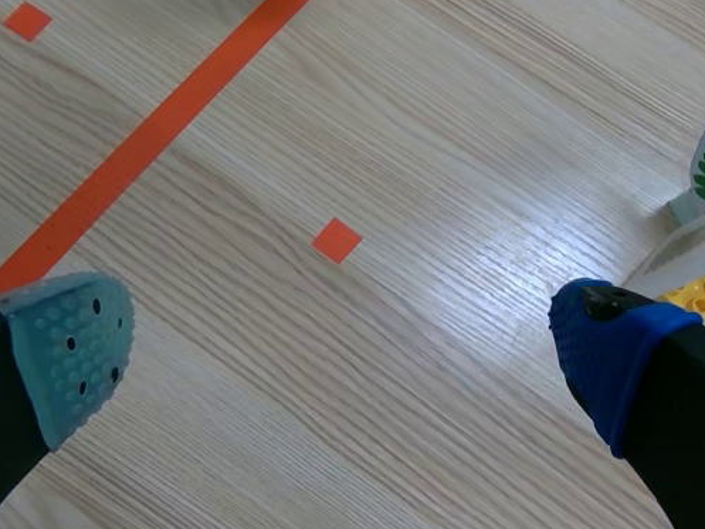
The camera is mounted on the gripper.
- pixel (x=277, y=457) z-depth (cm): 26.6
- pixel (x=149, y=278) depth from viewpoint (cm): 29.0
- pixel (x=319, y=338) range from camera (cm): 28.4
